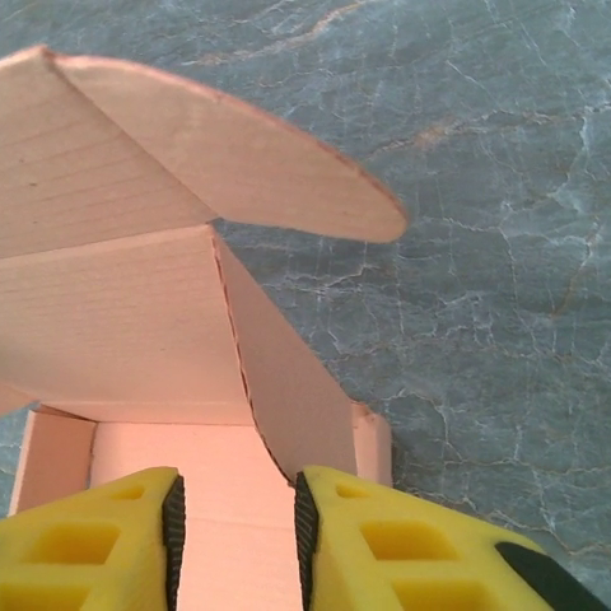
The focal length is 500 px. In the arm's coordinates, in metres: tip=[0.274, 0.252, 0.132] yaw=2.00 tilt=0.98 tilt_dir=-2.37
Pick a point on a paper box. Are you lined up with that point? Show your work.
Paper box: at (27, 253)
Where the gripper would land if lowered straight down: (376, 512)
Error right in the image ≈ -0.031 m
Error up in the image ≈ 0.043 m
Image right, in the arm's axes = (cos(yaw), sin(yaw)) = (cos(2.00), sin(2.00)) = (-0.416, 0.909)
Image up, in the arm's axes = (-sin(yaw), cos(yaw)) = (-0.909, -0.416)
Move = error right * image right + error up * image up = -0.031 * (-0.416, 0.909) + 0.043 * (-0.909, -0.416) = (-0.026, -0.046) m
Target = tip + move = (0.274, 0.252) + (-0.026, -0.046) = (0.248, 0.206) m
Distance to move = sqrt((-0.026)^2 + (-0.046)^2) = 0.053 m
Lined up (within 0.02 m)? 0.053 >= 0.02, so no
